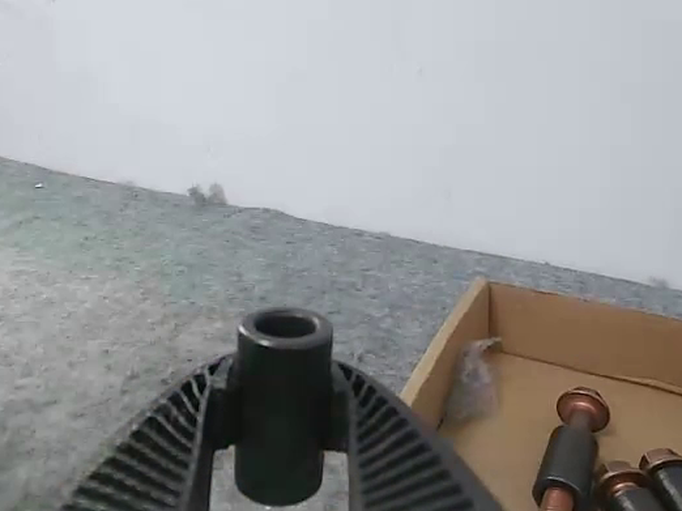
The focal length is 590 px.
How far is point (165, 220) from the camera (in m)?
0.522
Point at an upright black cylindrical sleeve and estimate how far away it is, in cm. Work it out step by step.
Pixel: (282, 438)
Edge pixels: (280, 307), (280, 505)
Size in pixels = 505 - 307 = 198 px
Real size ≈ 4.0 cm
Distance = focal length · real size / size in pixels = 590 · 4.0 / 198 = 11.9 cm
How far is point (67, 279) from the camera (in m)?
0.426
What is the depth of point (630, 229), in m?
0.411
